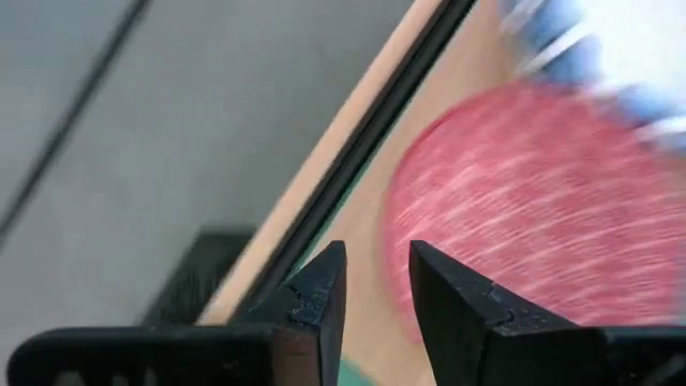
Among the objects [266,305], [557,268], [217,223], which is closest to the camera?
[266,305]

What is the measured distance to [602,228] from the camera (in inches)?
8.55

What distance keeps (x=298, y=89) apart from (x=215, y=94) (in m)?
0.292

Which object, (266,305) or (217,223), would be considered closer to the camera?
(266,305)

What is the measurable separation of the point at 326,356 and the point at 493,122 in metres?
0.213

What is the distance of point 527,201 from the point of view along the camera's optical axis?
226 mm

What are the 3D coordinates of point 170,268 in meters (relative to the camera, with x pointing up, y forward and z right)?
(-0.242, 1.162, -0.589)

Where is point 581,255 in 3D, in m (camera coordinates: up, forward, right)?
(-0.038, 0.218, 0.149)

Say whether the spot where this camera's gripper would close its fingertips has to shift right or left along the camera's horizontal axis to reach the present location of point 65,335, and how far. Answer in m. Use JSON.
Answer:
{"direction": "left", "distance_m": 0.039}

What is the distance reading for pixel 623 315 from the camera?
0.702ft

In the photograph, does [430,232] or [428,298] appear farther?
[430,232]

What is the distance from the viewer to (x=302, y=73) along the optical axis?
3.721 ft

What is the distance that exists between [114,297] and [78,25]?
1021mm

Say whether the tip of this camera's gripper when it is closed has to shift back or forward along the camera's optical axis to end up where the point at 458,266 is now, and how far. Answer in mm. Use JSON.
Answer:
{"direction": "back", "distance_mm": 24}

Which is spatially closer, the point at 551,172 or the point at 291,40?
the point at 551,172

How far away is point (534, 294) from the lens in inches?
8.71

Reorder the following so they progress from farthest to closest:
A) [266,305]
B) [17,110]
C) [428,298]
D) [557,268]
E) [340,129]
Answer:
[17,110] > [340,129] > [557,268] > [428,298] > [266,305]

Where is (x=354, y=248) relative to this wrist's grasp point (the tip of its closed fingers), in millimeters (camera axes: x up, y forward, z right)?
(-17, 135, -4)

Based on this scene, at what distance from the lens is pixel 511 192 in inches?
8.99

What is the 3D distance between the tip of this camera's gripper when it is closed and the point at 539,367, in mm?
65

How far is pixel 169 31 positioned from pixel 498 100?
1.338m

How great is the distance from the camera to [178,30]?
4.014 feet

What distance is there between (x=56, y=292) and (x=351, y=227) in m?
1.459

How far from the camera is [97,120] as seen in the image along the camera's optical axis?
4.095 ft

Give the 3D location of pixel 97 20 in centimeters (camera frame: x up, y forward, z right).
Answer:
(65.6, 128.4, -93.1)

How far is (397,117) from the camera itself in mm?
250

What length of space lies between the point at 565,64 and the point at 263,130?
3.406 ft
